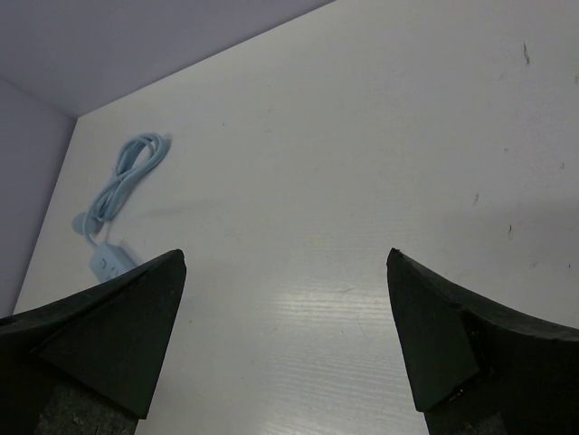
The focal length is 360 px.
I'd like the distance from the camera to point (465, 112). Roughly 31.9 centimetres.
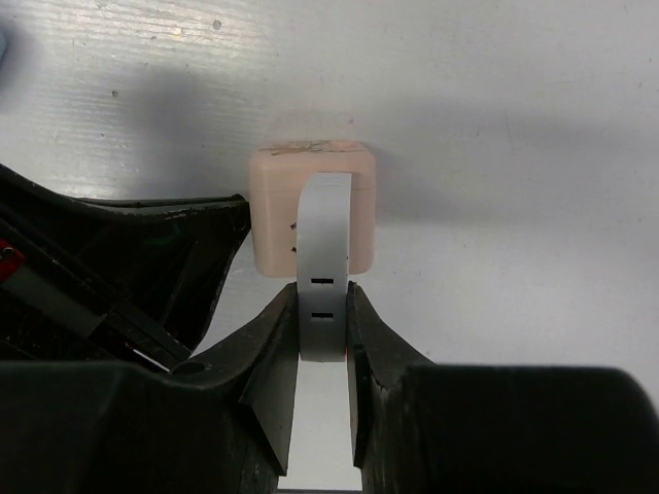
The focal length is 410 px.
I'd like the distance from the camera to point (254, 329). Roughly 10.1 centimetres.
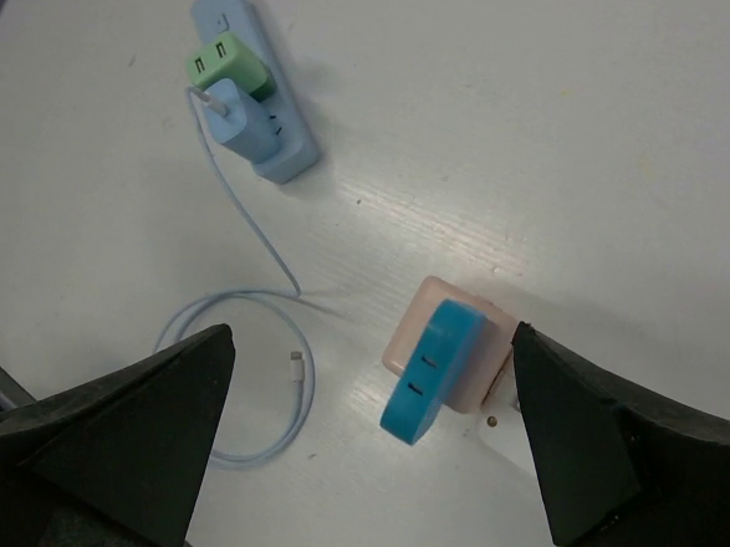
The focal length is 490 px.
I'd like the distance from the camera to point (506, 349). Roughly 25.6 centimetres.
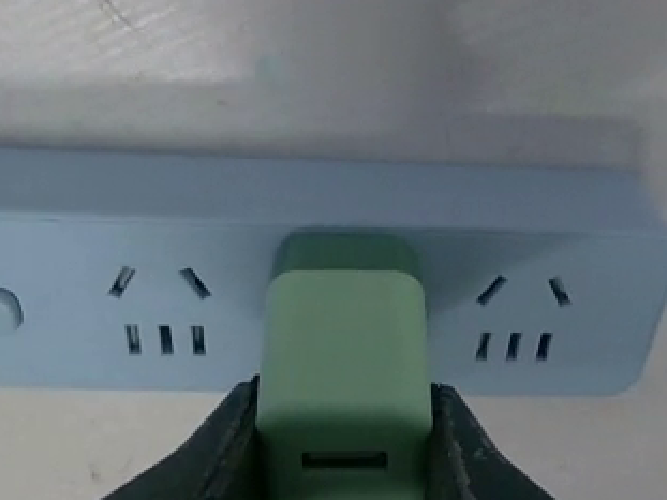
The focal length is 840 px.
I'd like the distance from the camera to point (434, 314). Roughly 16.2 centimetres.
